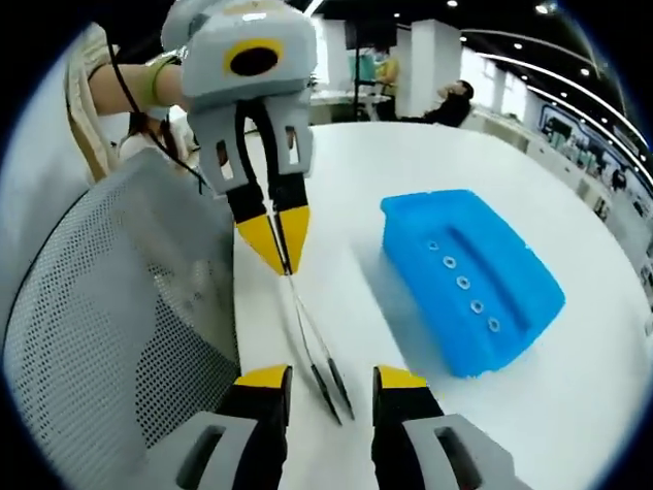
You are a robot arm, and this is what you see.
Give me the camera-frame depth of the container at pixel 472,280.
The container at pixel 472,280 sits about 17.8 cm away.

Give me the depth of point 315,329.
Point 315,329 sits about 16.0 cm away.

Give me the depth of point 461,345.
Point 461,345 sits about 11.1 cm away.

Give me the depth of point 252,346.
Point 252,346 sits about 15.0 cm away.

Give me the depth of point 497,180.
Point 497,180 sits about 36.1 cm away.

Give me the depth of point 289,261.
Point 289,261 sits about 14.9 cm away.

